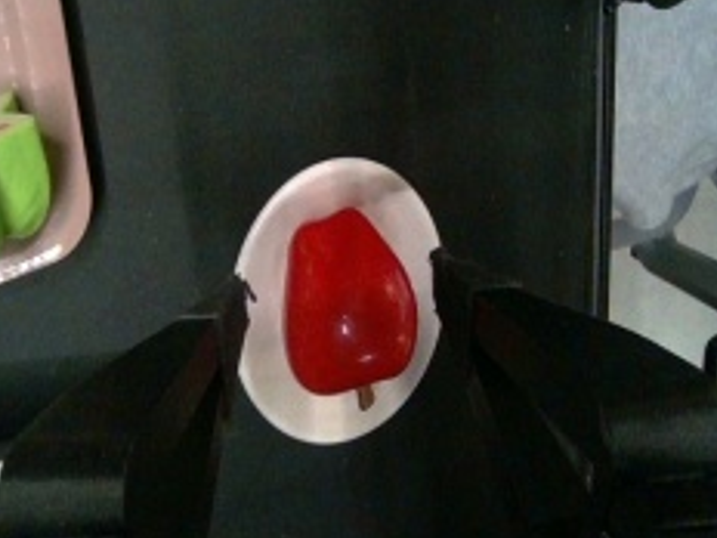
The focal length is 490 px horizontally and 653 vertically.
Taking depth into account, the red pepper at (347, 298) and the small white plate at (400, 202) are five centimetres apart.
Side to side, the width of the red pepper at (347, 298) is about five centimetres.
